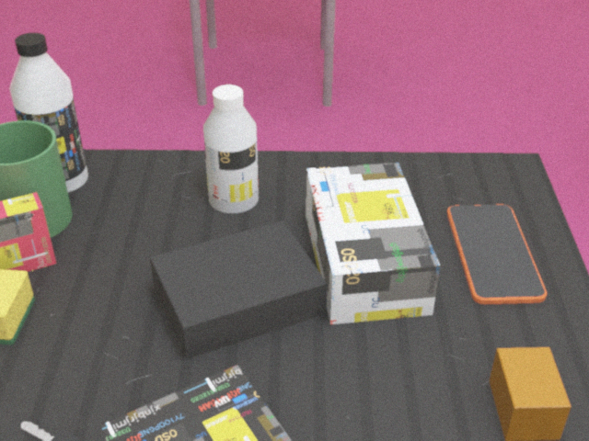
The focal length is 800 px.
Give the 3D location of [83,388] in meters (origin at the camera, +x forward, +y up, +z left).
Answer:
(0.688, -0.143, 0.180)

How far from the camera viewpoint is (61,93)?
840 mm

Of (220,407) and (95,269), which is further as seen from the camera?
(95,269)

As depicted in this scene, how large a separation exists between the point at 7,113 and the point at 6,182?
173.0cm

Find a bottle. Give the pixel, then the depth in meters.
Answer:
[49, 103], 0.836 meters

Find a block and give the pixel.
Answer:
[528,394]

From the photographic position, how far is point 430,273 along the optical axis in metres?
0.722

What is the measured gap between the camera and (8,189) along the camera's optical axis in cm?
79.5

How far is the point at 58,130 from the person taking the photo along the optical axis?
859 mm

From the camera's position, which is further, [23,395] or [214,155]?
[214,155]

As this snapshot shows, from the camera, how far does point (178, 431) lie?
2.038 feet

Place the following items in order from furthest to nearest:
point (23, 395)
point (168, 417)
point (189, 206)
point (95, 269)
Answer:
point (189, 206), point (95, 269), point (23, 395), point (168, 417)

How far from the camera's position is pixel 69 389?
688 millimetres

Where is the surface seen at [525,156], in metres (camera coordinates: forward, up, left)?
(0.968, 0.078, -0.280)

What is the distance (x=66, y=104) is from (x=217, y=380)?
365mm

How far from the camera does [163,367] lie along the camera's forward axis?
706 mm

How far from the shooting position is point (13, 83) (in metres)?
0.838

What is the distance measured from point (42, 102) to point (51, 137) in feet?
0.126

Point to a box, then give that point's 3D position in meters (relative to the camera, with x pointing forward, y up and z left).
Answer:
(370, 243), at (0.740, -0.022, -0.070)

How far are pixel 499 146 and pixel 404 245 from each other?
1.625 meters

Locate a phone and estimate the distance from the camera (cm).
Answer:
[495, 255], 81.2 cm
